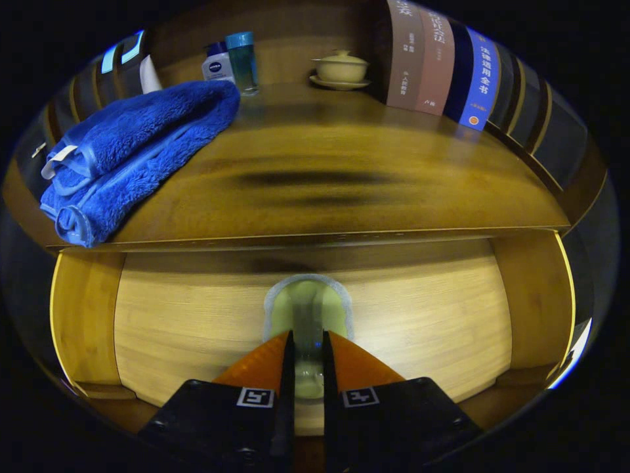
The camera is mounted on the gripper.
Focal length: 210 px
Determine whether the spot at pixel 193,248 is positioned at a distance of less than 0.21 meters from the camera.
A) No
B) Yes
B
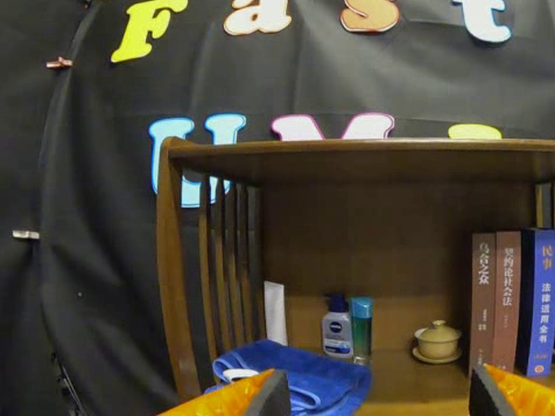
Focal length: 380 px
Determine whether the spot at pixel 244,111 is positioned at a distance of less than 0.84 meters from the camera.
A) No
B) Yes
A
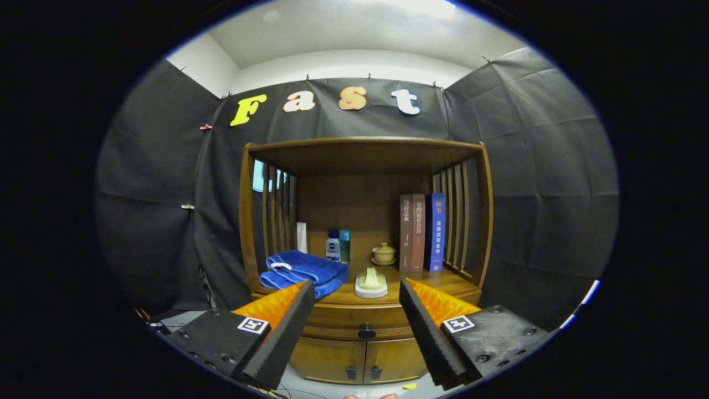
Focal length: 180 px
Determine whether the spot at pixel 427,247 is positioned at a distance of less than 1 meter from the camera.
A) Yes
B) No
A
